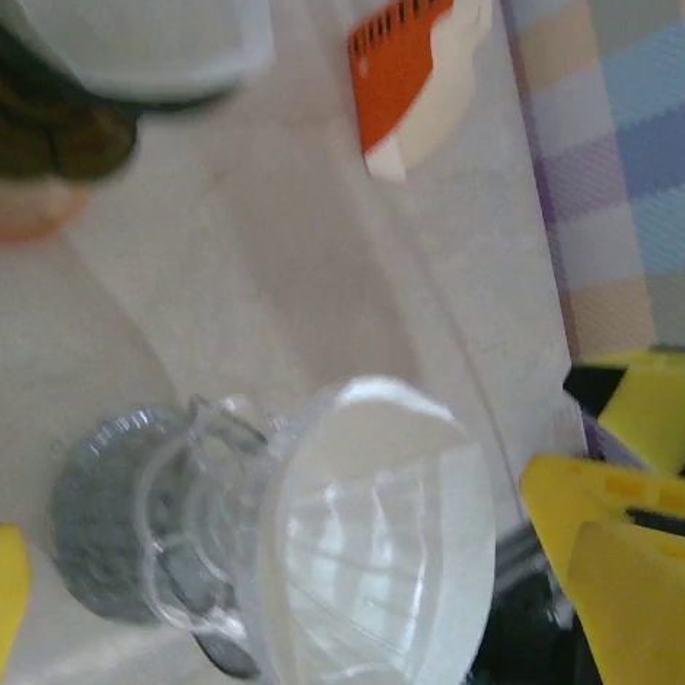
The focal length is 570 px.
Operator: How far apart sideways are the gripper tips and the carton at (x=398, y=59), and in what direction? Answer in m.
Robot: 0.081 m right
Operator: In the wrist cam, what up/down offset separates the end effector's pointing axis from the carton at (x=398, y=59)? Answer in m.
Robot: 0.073 m up
Operator: What's the approach-axis offset to the carton at (x=398, y=59) from the fingertips? Answer in m.
Robot: roughly 0.423 m
